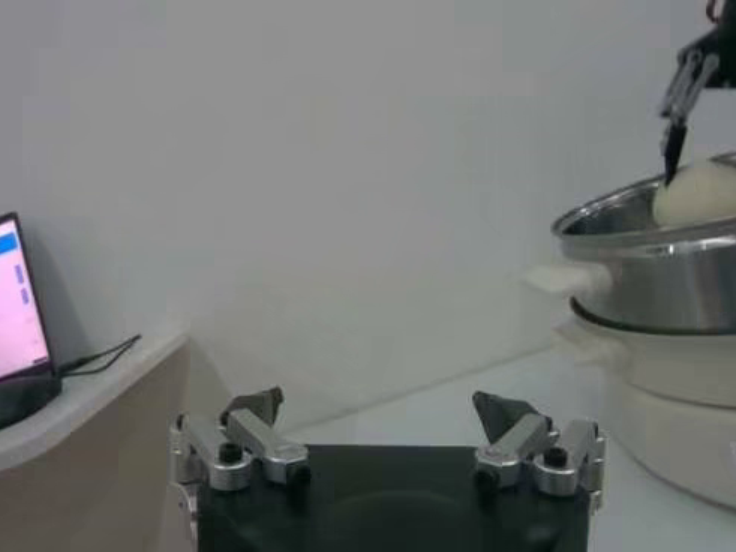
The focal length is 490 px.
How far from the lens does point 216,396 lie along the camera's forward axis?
770 millimetres

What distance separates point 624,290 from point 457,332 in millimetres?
392

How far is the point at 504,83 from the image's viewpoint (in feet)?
2.21

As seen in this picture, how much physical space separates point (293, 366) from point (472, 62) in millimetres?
507

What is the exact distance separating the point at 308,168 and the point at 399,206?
0.461ft

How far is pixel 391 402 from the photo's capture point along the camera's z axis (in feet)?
2.43

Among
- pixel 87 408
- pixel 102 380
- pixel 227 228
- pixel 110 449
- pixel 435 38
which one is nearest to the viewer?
pixel 87 408

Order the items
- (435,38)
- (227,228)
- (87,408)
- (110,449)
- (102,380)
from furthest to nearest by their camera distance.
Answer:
(110,449) → (227,228) → (435,38) → (102,380) → (87,408)

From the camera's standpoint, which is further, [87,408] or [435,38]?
[435,38]

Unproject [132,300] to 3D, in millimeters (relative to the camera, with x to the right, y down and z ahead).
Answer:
(-362, 38, 749)

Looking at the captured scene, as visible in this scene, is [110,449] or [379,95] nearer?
[379,95]

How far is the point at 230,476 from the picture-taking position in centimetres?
14.7

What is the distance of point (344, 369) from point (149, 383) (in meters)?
0.31

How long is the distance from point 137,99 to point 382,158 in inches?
14.21

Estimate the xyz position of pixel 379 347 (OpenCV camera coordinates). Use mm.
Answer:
(18, 107, 741)

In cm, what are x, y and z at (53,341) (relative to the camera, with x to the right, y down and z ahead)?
(-49.9, 10.3, 76.7)

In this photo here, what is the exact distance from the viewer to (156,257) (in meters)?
0.73

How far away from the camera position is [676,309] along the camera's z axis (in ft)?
1.06

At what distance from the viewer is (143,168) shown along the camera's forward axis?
2.337ft

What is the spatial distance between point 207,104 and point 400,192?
0.987 feet

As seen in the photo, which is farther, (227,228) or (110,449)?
(110,449)

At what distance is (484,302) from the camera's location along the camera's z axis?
724 mm

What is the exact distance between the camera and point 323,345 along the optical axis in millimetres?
745
